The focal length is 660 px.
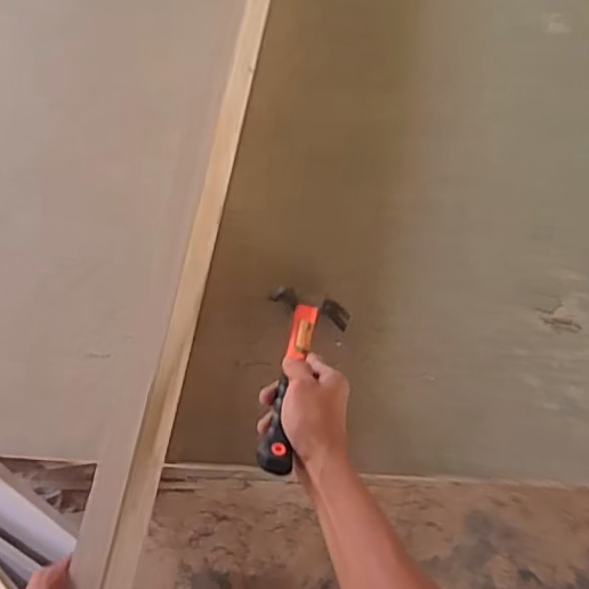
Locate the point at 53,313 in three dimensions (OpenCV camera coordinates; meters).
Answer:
(-0.284, 0.026, 0.775)

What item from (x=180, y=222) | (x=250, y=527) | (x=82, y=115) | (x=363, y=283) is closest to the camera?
(x=180, y=222)

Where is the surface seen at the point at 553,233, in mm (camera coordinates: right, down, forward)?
(315, -70, 812)

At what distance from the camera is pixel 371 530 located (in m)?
0.490

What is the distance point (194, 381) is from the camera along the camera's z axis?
716 millimetres

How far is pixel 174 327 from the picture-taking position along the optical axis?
0.647 metres

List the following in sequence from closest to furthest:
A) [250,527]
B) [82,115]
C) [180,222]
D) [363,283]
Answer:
[180,222], [363,283], [82,115], [250,527]

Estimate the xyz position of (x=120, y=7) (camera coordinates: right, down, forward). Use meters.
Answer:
(-0.229, -0.372, 0.916)

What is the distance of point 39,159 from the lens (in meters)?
0.839

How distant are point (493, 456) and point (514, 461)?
23 mm

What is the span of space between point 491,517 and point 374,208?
0.907m

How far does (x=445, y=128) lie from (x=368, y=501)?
0.539m

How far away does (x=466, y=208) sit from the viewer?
843 millimetres

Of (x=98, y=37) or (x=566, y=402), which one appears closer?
(x=566, y=402)

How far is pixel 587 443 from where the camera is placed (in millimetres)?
681

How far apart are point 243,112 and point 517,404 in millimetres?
485

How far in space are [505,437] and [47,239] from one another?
1.892 ft

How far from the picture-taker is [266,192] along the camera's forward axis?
0.819 m

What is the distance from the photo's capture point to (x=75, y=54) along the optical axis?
0.900 meters

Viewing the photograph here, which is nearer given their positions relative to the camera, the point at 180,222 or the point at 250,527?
the point at 180,222

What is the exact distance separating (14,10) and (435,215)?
63.1 centimetres

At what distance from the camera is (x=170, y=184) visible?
699 millimetres
